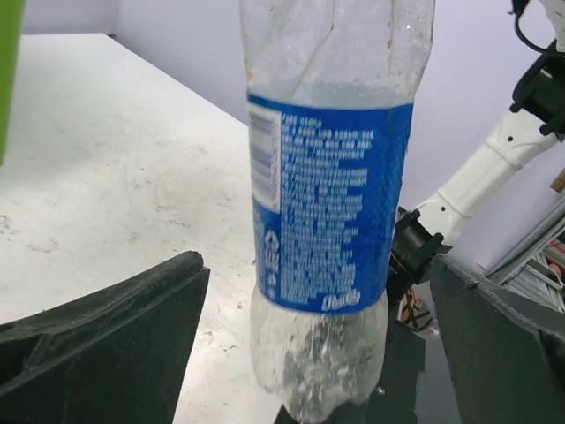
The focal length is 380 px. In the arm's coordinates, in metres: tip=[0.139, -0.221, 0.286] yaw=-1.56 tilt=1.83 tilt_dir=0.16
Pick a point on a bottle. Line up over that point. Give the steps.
Bottle: at (337, 53)
Going straight down, the gripper lands at: (315, 260)
Error right in the picture ≈ -0.030 m, ignoring height (the point only appears right of the landing spot because of the viewpoint)
Error up in the picture ≈ -0.001 m
Picture right, in the arm's axes = (cos(yaw), sin(yaw)) = (cos(-1.56), sin(-1.56)) = (0.011, -1.000)
Picture up, in the arm's axes = (-sin(yaw), cos(yaw)) = (1.000, 0.011)
Move = error right × picture right + error up × picture up = -0.030 × (0.011, -1.000) + (-0.001) × (1.000, 0.011) = (-0.001, 0.030) m
New position = tip + move = (0.139, -0.221) + (-0.001, 0.030) = (0.138, -0.191) m
Distance to move = √((-0.001)² + 0.030²) = 0.030 m
Lined up before the move (within 0.02 m)? 0.030 ≥ 0.02, so no
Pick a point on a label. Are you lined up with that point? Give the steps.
Label: at (327, 152)
Going straight down, the gripper lands at: (315, 260)
Error right in the picture ≈ -0.020 m, ignoring height (the point only appears right of the landing spot because of the viewpoint)
Error up in the picture ≈ -0.009 m, ignoring height (the point only appears above the landing spot because of the viewpoint)
Picture right, in the arm's axes = (cos(yaw), sin(yaw)) = (cos(-1.56), sin(-1.56)) = (0.011, -1.000)
Picture up, in the arm's axes = (-sin(yaw), cos(yaw)) = (1.000, 0.011)
Move = error right × picture right + error up × picture up = -0.020 × (0.011, -1.000) + (-0.009) × (1.000, 0.011) = (-0.009, 0.020) m
New position = tip + move = (0.139, -0.221) + (-0.009, 0.020) = (0.130, -0.201) m
Distance to move = √((-0.009)² + 0.020²) = 0.022 m
Lined up (within 0.02 m)? 0.022 ≥ 0.02, so no
